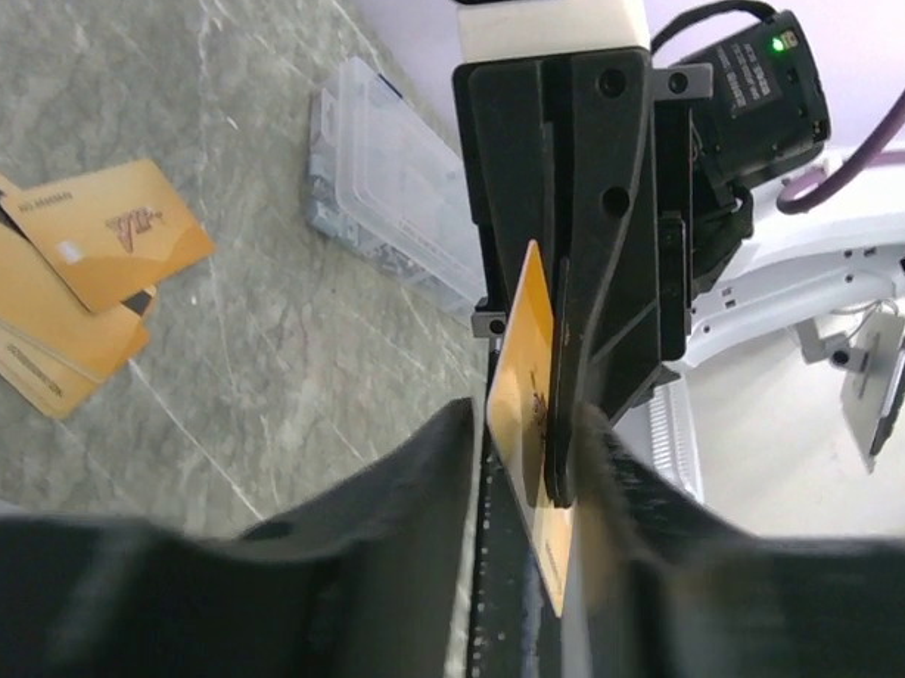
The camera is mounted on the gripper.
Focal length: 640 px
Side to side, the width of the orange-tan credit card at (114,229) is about 5.5 centimetres.
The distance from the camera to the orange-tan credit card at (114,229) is 28.3 centimetres.
